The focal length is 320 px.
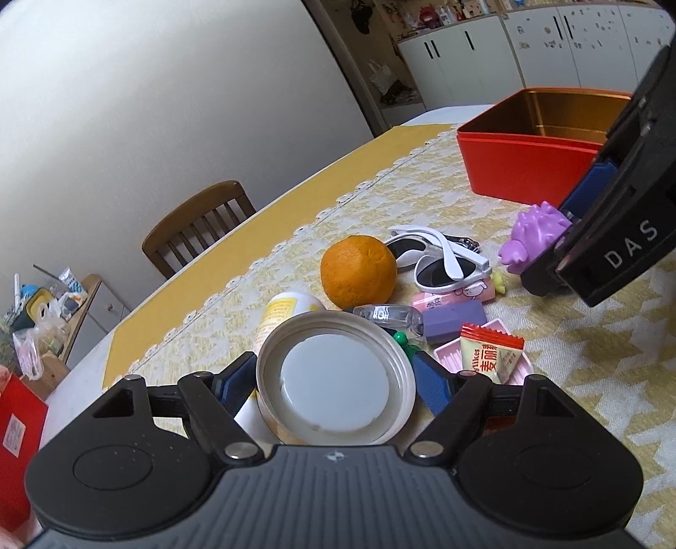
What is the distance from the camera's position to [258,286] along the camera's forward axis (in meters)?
0.33

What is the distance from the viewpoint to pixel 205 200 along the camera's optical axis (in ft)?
3.20

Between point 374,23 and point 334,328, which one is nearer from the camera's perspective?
point 334,328

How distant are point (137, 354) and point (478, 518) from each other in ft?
1.39

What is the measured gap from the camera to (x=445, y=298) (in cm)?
17.9

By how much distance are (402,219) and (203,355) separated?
23.4 centimetres

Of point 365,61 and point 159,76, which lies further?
point 365,61

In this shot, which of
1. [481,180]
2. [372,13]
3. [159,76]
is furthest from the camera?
[372,13]

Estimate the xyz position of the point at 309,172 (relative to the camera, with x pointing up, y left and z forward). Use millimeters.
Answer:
(447, 104, 1247)

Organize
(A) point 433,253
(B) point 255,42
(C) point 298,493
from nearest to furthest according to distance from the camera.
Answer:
(C) point 298,493, (A) point 433,253, (B) point 255,42

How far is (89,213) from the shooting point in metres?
0.86

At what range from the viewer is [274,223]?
45.1 centimetres

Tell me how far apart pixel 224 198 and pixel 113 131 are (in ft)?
1.69

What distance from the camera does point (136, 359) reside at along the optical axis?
1.117ft

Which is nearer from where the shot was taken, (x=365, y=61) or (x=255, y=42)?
(x=255, y=42)

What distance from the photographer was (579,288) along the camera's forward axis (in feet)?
0.26

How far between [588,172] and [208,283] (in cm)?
42.1

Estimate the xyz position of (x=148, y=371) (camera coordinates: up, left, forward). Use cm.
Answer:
(-10.2, 21.1, 30.3)

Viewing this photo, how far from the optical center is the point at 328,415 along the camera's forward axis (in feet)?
0.40

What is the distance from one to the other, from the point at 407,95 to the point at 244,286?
2879 millimetres

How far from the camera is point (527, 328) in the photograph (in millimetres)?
152

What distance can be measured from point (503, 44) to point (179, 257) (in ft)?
7.13

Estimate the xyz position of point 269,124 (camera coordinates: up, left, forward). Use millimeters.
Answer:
(608, 252, 1103)
